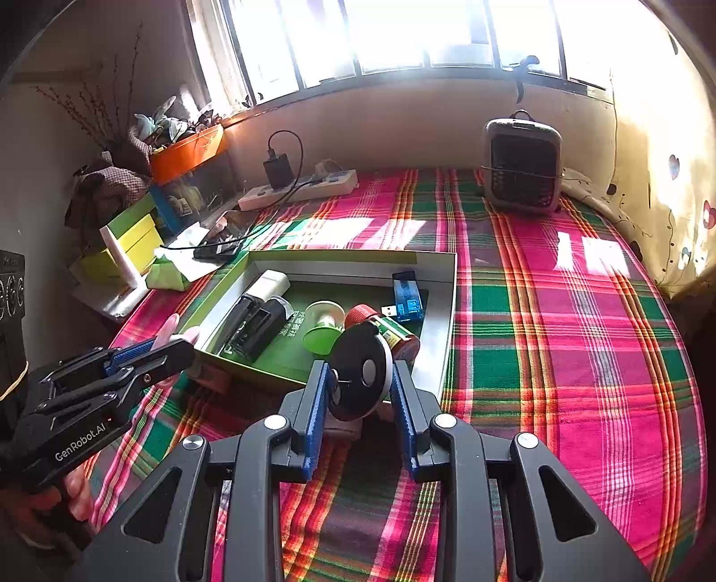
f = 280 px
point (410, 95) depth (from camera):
42.1 centimeters
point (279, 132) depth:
55.1 centimeters
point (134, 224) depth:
45.7 centimeters
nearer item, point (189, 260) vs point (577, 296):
point (577, 296)
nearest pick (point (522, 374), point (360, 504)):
point (360, 504)
